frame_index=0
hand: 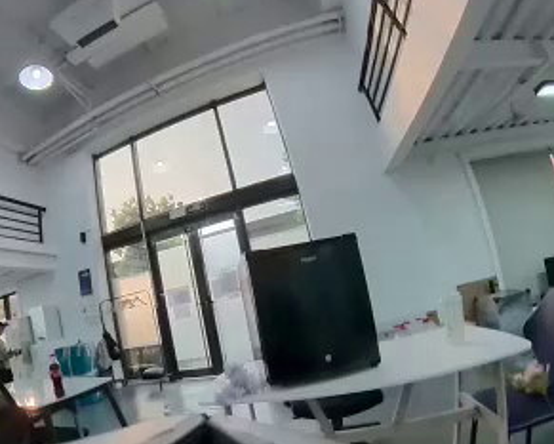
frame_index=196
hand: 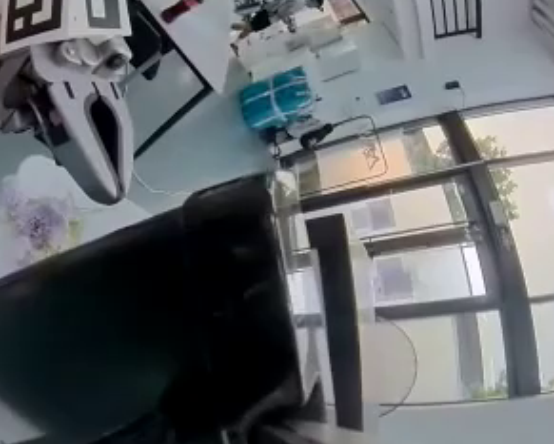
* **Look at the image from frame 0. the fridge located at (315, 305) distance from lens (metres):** 0.98
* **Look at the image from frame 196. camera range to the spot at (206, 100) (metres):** 3.08
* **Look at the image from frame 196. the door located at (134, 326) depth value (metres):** 0.08
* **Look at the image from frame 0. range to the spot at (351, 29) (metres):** 4.31
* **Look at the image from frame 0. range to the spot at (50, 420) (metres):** 0.97
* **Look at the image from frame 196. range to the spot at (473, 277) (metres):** 3.02
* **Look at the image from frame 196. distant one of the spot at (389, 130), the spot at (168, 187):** spot at (389, 130)
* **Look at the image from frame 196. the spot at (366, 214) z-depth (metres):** 3.83
